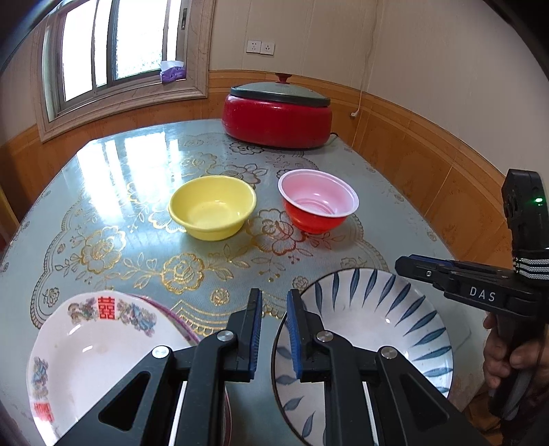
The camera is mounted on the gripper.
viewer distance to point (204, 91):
101.9 centimetres
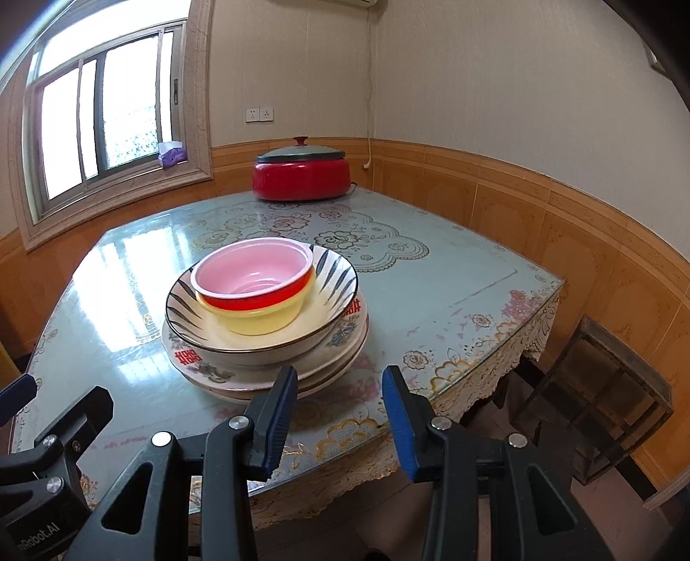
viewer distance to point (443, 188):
135.6 centimetres
